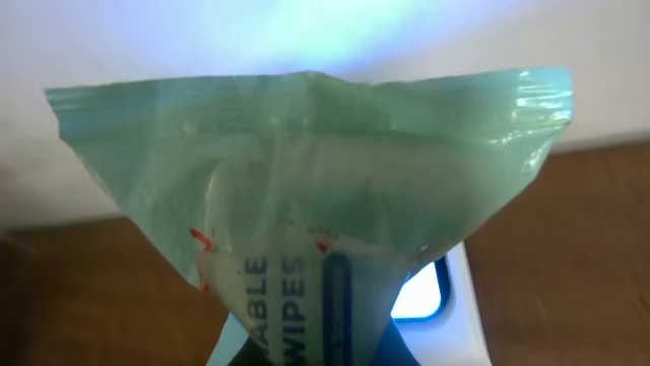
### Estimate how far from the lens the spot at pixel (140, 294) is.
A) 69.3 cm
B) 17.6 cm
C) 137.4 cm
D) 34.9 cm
D) 34.9 cm

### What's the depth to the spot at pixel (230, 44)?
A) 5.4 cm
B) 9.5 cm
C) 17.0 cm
C) 17.0 cm

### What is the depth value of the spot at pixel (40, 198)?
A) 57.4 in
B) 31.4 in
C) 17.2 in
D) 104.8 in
C) 17.2 in

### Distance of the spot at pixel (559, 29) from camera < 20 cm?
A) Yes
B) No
A) Yes

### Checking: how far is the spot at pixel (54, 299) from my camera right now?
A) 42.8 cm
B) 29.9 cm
A) 42.8 cm

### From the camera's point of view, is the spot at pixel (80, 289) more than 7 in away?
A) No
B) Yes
B) Yes

